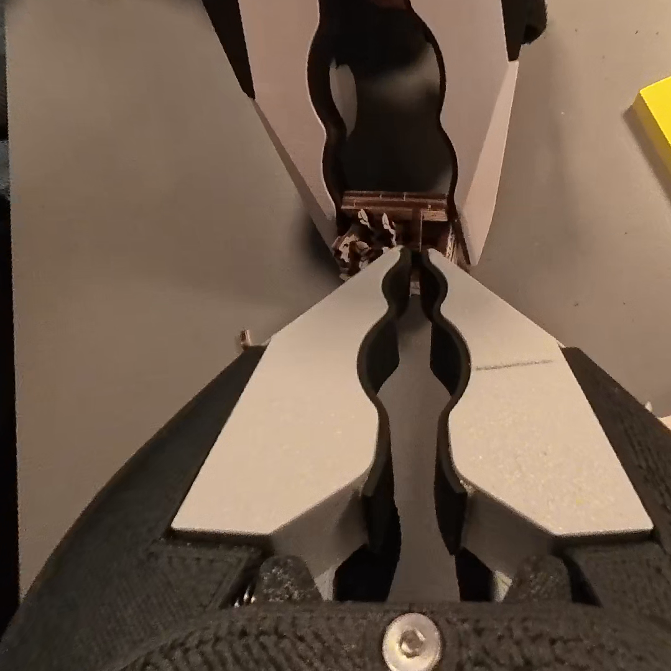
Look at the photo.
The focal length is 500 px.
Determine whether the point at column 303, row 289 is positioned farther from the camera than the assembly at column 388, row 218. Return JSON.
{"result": true}

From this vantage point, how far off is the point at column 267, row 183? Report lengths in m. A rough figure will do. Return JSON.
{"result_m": 0.21}

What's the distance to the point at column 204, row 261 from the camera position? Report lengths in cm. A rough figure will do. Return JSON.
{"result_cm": 21}

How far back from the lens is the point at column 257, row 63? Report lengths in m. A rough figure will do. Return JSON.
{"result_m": 0.15}

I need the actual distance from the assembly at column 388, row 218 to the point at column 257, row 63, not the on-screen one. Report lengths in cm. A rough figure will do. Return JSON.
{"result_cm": 6}

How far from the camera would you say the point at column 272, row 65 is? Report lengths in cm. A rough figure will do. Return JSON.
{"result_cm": 15}

